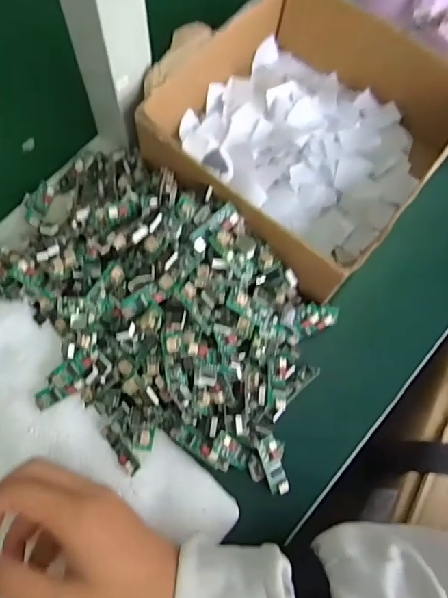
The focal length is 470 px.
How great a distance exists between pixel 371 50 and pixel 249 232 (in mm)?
211

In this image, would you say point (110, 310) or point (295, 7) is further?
point (295, 7)

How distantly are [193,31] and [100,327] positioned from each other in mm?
241

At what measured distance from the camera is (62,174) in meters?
0.413

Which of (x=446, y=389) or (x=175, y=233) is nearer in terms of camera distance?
(x=175, y=233)

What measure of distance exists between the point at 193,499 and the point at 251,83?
355 millimetres

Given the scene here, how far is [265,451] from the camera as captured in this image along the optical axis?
13.01 inches

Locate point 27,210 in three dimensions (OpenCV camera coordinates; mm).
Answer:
(-167, -74, 390)

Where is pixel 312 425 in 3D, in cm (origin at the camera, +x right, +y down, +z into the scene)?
(7.3, 10.7, 39.3)

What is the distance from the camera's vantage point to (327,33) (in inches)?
17.24

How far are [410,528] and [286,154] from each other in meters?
0.303

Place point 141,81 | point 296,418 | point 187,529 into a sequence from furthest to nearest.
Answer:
point 296,418 > point 141,81 > point 187,529

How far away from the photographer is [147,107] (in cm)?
35.3

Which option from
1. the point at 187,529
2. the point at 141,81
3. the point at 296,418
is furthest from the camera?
the point at 296,418

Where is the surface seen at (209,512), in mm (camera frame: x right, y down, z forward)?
(-11, 151, 320)

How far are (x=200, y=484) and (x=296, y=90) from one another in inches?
12.91

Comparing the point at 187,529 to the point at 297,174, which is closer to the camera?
the point at 187,529

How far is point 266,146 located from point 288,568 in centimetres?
32.3

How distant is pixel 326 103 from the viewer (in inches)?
16.56

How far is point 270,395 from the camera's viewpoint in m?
0.340

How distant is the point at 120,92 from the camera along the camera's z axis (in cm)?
35.7

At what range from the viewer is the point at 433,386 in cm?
38.1

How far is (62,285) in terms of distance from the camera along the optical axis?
1.174 ft
